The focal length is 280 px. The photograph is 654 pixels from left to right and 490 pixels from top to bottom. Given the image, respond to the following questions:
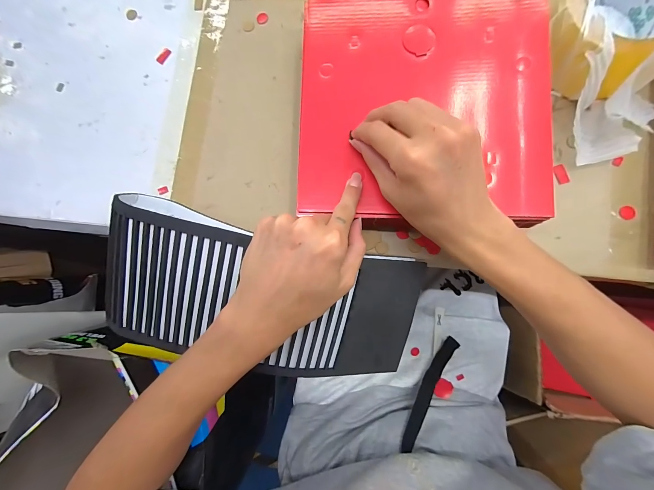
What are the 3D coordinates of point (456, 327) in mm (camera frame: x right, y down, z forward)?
(202, 128, 435)

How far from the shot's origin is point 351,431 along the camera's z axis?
0.388 metres

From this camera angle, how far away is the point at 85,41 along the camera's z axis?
13.91 inches

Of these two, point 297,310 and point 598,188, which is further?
point 598,188

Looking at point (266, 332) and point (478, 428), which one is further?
point (478, 428)

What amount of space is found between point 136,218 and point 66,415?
0.380 metres

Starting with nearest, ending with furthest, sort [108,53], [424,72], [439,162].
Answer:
[439,162] → [424,72] → [108,53]

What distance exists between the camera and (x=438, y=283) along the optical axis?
0.488 metres

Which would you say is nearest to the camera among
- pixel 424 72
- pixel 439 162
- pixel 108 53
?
pixel 439 162

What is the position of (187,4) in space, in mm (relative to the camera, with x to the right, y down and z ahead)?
(-173, -298, 346)

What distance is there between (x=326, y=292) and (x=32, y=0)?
54.2 centimetres

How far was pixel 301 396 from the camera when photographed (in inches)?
17.28

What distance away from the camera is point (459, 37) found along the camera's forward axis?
0.259m

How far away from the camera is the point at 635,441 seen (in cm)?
21.4

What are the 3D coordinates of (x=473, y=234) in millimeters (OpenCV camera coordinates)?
(107, -8, 204)

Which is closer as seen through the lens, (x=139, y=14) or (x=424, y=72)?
(x=424, y=72)

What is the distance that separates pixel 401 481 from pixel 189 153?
16.35 inches

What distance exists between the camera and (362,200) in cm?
25.0

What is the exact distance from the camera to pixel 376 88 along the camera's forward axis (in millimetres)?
267

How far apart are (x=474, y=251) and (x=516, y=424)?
1.911 ft

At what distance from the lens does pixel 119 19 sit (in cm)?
35.3

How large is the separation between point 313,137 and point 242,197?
10.4 cm

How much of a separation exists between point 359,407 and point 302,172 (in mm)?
336
